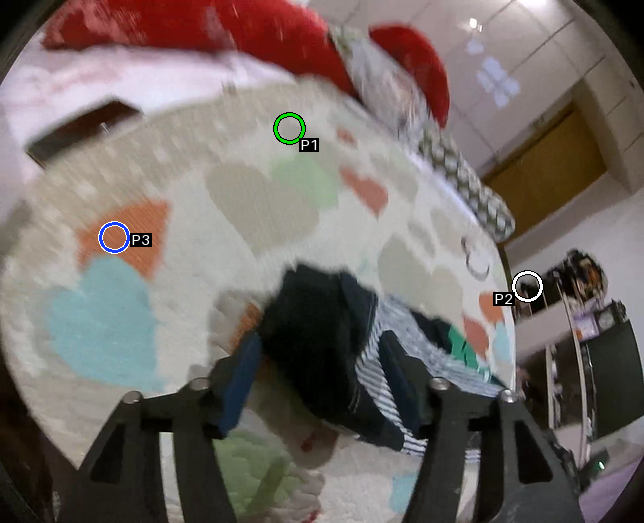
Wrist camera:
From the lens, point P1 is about 33cm away.
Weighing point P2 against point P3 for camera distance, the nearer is point P3.
